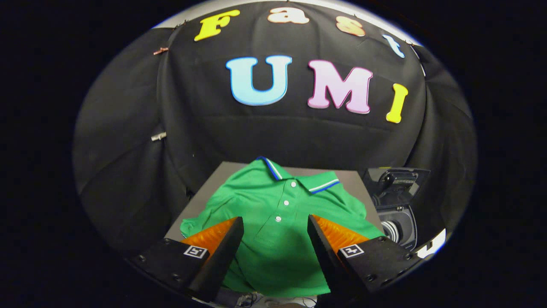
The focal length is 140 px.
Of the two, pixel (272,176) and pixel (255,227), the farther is pixel (272,176).
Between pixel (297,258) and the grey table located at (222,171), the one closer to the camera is pixel (297,258).
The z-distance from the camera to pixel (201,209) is 208 mm.
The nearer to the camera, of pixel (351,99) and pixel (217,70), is pixel (217,70).
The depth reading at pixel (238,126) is 715 mm.
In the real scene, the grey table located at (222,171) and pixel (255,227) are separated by 210 mm, point to point.
